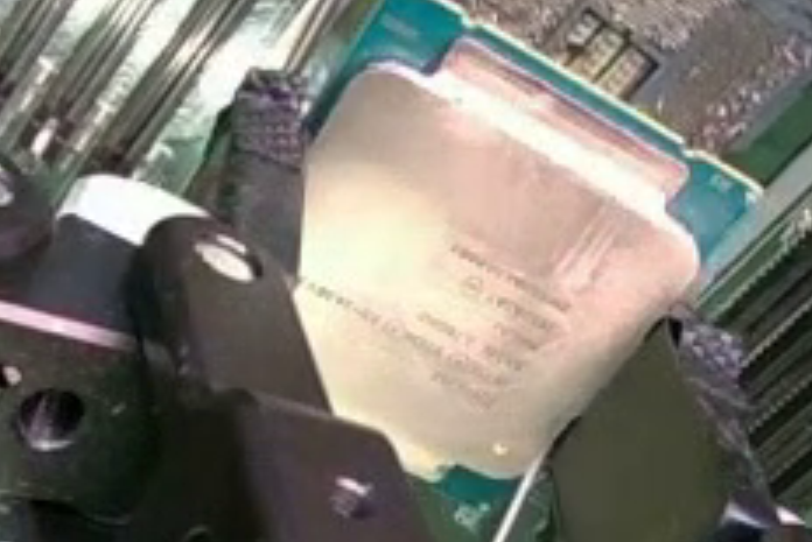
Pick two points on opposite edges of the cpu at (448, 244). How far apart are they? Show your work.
Actual size: about 4.1 cm
Endpoints: (306, 156), (624, 353)
Size in the image = sqrt((624 - 306)^2 + (353 - 156)^2) = 374 px
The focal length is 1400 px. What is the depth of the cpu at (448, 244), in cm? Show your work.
Depth = focal length * actual size / size in the image = 1400 * 4.1 / 374 = 15.3 cm
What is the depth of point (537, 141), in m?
0.14
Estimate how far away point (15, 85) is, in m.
0.20
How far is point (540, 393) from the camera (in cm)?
15.5
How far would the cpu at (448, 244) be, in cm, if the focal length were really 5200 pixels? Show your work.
Depth = focal length * actual size / size in the image = 5200 * 4.1 / 374 = 57.0 cm
